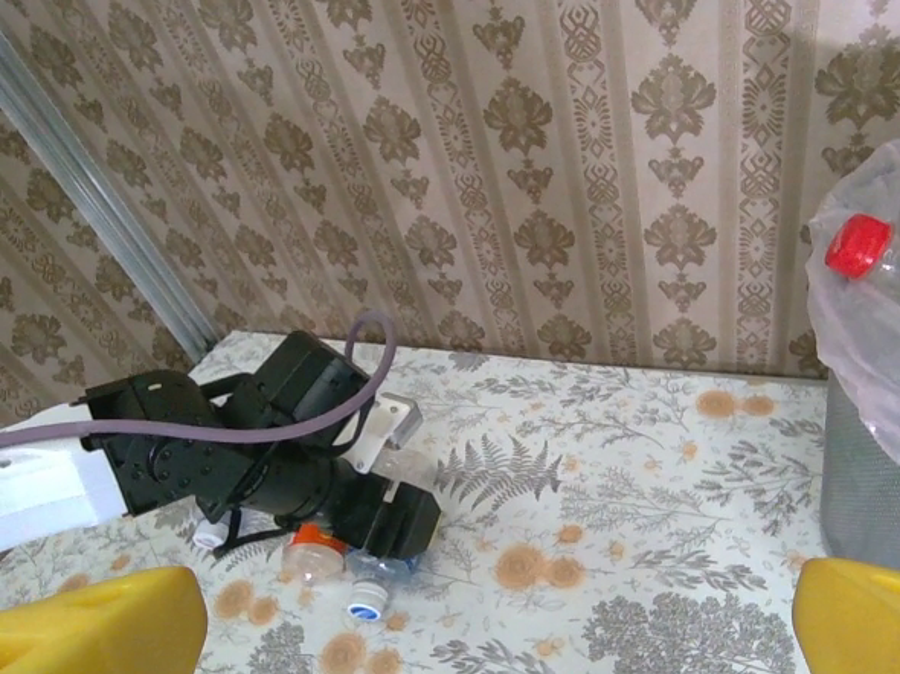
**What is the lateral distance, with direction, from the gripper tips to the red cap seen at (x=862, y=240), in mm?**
right: 177 mm

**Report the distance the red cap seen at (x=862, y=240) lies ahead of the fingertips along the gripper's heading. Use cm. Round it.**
21 cm

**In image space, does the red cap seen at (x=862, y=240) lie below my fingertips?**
no

